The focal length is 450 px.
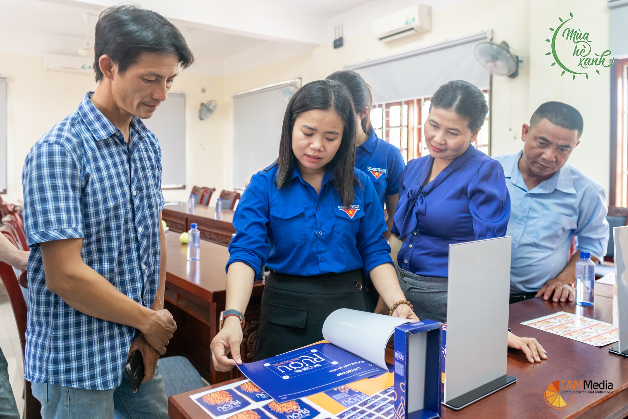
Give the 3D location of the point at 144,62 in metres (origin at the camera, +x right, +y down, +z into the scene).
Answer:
(-0.40, -0.35, 1.07)

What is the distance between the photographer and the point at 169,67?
113 centimetres

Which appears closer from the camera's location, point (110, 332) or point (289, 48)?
point (110, 332)

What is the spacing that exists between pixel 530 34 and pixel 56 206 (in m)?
4.23

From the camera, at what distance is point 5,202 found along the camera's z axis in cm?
662

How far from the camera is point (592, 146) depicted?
364 centimetres

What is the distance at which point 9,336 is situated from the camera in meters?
3.50

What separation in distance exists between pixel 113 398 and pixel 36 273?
425 mm

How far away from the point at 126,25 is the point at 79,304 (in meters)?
0.65

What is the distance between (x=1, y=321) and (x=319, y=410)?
13.2 ft

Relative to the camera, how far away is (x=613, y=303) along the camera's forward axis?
5.59 ft

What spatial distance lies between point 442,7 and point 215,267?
4.01 m

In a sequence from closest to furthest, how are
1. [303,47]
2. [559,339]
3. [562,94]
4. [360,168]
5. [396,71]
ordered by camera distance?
[559,339] → [360,168] → [562,94] → [396,71] → [303,47]

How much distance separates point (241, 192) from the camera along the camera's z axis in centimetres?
876

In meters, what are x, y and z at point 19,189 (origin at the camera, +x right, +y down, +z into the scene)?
(-4.69, -0.32, 7.21)

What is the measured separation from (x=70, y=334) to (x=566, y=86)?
4.05m

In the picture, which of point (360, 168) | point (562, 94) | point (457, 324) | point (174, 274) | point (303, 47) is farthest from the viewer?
point (303, 47)

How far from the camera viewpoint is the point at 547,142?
5.87 ft

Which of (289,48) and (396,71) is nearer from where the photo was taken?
(396,71)

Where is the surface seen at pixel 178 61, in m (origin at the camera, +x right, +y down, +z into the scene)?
(-0.35, -0.38, 1.17)

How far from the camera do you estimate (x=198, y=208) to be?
561cm

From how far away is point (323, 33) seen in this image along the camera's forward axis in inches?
248

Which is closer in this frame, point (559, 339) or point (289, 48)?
point (559, 339)
